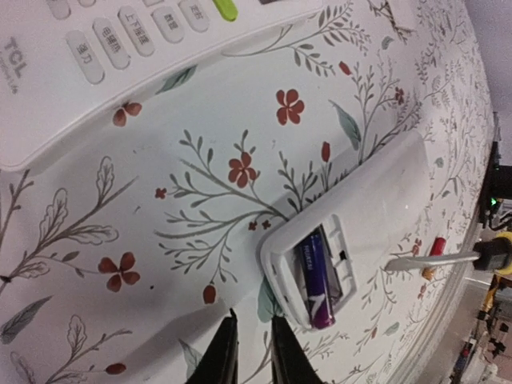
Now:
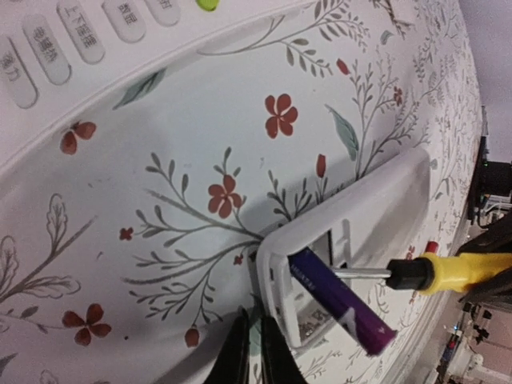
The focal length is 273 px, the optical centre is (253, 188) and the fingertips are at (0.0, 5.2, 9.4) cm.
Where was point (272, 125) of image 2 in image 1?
[282, 114]
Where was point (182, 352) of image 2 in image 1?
[200, 308]
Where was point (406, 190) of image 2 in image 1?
[395, 178]
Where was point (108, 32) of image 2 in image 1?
[156, 34]
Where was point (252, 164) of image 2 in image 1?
[265, 145]
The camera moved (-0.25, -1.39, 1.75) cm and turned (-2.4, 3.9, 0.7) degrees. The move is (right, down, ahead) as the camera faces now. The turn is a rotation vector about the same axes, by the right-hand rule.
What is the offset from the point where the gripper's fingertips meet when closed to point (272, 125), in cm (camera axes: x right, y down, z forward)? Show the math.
In image 1: (282, 114)
Lens distortion: small
Without the rotation = (282, 114) rotated by (2.4, -3.9, -0.7) degrees = (263, 102)
Parallax in y = 102 − 125 = -23 px
Pixels from centre = 102 − 188 = -86 px
Depth = (focal length × move down − pixels from centre × move ahead) / parallax = (273 × (-1.39) − (-86) × 1.75) / (-23) = (-379.47 − (-150.5)) / (-23) = -228.97 / (-23) = 10.0 cm
Right of the camera = (x − centre x) × depth / focal length = (272 − 253) × 10.0 / 273 = 0.7 cm
Down from the camera = (y − centre y) × depth / focal length = (125 − 188) × 10.0 / 273 = -2.3 cm
From the fingertips = (right, down, depth) − fingertips = (0.7, -2.3, 10.0) − (0.0, 5.2, 9.4) = (0.7, -7.5, 0.6) cm
Would the fingertips close on that exact spot? no
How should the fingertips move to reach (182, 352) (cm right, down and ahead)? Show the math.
In image 1: (200, 308)
Lens distortion: too large to triangulate
Estimated depth ≈ 8.1 cm
Right of the camera ≈ -2.5 cm
Down from the camera ≈ 5.7 cm
From the fingertips = (right, down, depth) − fingertips = (-2.5, 5.7, 8.1) − (0.0, 5.2, 9.4) = (-2.5, 0.5, -1.3) cm
Would the fingertips close on that exact spot? maybe
